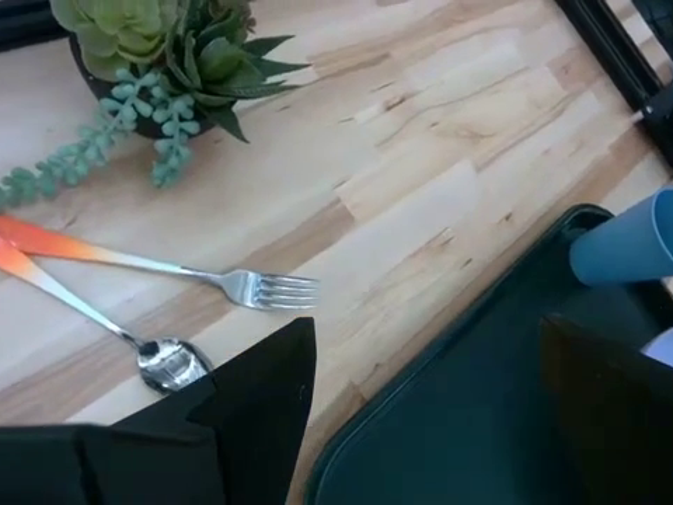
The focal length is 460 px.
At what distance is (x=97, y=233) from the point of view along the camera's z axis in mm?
310

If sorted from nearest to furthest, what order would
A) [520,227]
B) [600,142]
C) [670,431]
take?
[670,431] < [520,227] < [600,142]

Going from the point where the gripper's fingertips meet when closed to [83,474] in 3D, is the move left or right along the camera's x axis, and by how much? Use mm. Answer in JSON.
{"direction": "left", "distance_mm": 42}

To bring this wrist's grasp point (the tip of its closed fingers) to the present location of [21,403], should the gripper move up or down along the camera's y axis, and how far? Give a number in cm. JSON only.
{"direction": "down", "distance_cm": 6.4}

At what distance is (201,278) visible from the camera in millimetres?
324

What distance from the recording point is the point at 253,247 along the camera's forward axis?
13.54 inches

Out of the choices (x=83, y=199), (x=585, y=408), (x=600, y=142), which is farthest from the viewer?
(x=600, y=142)

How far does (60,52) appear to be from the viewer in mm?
337

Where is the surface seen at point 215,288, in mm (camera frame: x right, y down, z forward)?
(-83, 25, 326)

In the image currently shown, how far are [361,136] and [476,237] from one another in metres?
0.143

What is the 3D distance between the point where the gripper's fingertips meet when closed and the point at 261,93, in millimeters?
222

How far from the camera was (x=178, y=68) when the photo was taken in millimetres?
275

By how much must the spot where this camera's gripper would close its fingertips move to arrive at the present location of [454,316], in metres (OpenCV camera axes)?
(0.082, 0.035, 0.280)

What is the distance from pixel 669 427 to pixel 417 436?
0.306 metres

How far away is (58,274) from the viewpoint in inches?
11.65

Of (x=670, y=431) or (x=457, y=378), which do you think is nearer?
(x=670, y=431)

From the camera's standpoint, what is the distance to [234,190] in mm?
352

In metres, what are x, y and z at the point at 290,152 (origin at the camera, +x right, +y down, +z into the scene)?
(-0.036, -0.082, 0.379)

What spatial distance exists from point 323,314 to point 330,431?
0.083 m

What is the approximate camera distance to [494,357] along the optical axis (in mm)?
387

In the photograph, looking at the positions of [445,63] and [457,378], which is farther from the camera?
[445,63]

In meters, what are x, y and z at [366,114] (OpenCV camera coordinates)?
(0.029, -0.127, 0.420)

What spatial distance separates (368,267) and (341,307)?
1.67 inches

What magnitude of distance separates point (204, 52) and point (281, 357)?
0.239 m

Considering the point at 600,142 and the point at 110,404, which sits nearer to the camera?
the point at 110,404

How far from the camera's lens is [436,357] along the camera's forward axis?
360mm

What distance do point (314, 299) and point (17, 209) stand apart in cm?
19.6
